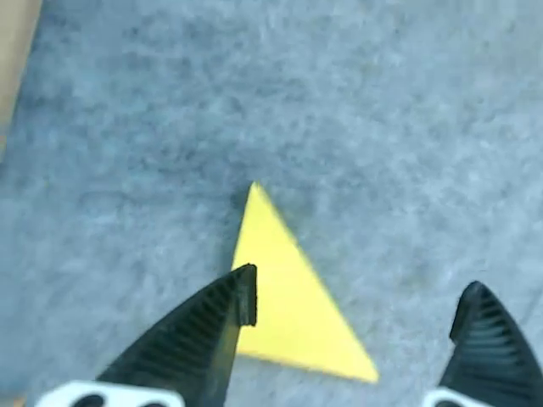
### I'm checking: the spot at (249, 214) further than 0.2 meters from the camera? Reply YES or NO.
NO

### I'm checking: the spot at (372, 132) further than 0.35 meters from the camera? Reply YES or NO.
NO

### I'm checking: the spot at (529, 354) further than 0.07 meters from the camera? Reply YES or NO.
YES

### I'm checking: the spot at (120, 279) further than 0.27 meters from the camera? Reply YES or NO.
NO

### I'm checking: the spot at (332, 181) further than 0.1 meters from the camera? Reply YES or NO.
YES

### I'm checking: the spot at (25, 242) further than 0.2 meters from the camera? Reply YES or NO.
NO

